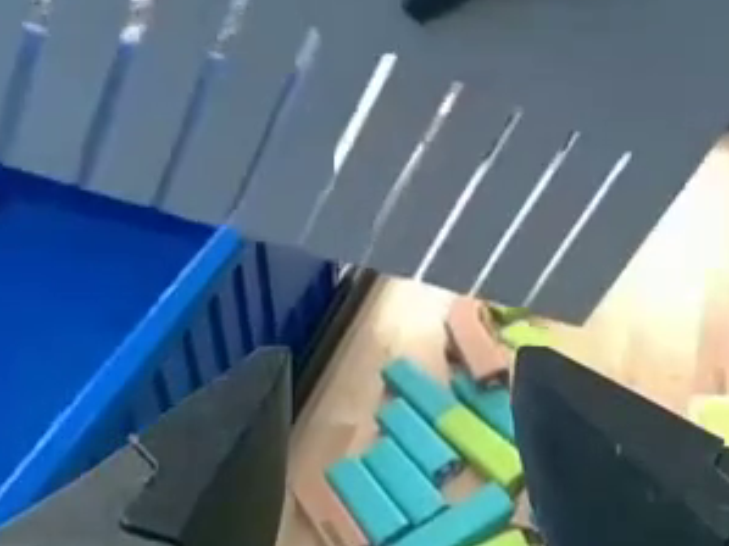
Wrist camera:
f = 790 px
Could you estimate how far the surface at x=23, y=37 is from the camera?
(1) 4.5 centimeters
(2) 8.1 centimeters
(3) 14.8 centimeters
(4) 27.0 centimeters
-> 4
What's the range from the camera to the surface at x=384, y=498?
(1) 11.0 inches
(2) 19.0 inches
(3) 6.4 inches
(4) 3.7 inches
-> 2
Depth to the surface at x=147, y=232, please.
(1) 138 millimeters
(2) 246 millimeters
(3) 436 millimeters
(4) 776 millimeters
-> 4
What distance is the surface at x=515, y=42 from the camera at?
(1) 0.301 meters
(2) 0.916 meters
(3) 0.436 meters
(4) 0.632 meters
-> 1
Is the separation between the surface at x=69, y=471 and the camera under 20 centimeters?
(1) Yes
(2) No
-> 2
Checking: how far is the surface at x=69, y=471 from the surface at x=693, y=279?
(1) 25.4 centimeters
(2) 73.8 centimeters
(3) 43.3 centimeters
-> 3
